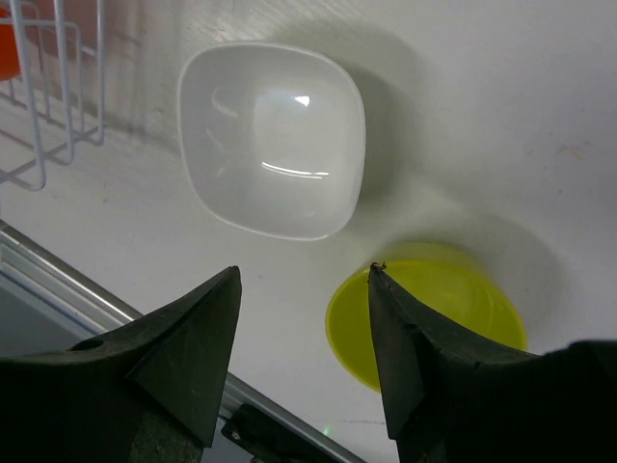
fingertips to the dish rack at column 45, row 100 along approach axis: 17 cm.
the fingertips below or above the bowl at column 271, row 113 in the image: Below.
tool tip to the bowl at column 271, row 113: 13 cm.
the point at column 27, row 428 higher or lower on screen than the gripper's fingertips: Lower.
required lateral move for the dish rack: Left.
